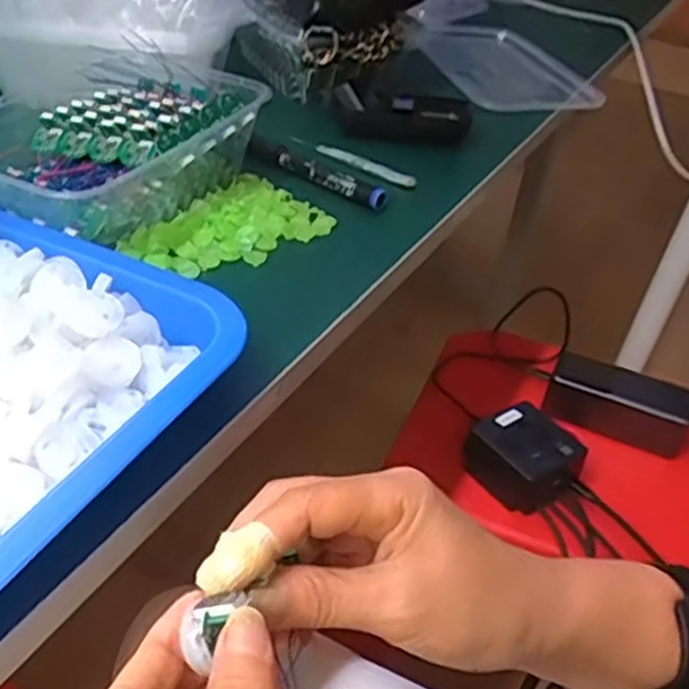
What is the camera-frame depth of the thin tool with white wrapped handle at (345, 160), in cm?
58.3
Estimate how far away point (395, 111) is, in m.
0.599
